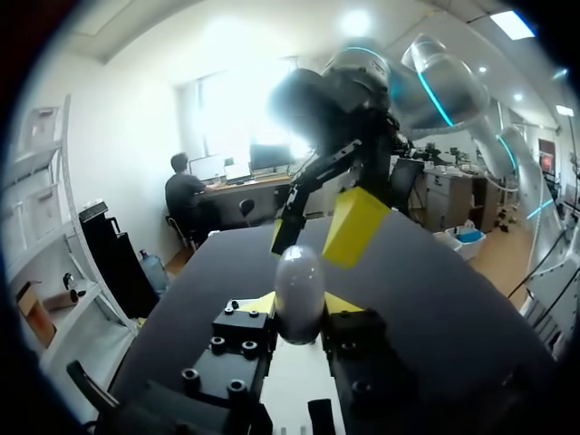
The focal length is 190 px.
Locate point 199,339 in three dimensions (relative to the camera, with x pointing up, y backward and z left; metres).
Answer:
(-0.183, -0.226, 0.154)

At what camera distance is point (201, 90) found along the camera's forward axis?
88.84 inches

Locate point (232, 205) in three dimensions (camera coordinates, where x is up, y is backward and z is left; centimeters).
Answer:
(19.4, -215.9, 78.2)

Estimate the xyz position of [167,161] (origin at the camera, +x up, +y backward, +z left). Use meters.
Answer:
(0.825, -2.080, 1.809)

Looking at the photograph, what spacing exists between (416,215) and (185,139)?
3487mm

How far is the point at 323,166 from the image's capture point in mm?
181

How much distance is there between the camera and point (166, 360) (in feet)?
0.579

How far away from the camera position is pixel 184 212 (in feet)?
5.647

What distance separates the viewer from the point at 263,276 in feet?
1.243

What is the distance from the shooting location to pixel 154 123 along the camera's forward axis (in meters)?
1.733

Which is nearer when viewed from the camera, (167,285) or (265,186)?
(167,285)

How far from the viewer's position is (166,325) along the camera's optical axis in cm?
24.6

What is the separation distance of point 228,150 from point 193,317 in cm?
282.5

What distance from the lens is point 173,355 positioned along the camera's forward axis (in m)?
0.188

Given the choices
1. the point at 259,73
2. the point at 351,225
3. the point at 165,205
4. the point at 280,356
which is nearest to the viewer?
the point at 351,225

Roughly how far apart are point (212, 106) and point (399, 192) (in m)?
2.864

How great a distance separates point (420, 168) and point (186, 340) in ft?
4.764

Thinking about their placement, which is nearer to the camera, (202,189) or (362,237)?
(362,237)

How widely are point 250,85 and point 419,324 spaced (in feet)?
10.421

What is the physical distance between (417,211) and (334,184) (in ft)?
3.859

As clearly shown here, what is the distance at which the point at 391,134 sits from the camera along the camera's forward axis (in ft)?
0.353

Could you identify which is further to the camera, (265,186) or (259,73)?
(259,73)

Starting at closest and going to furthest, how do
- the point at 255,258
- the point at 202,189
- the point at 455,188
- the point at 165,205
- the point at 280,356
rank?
the point at 280,356
the point at 255,258
the point at 455,188
the point at 202,189
the point at 165,205
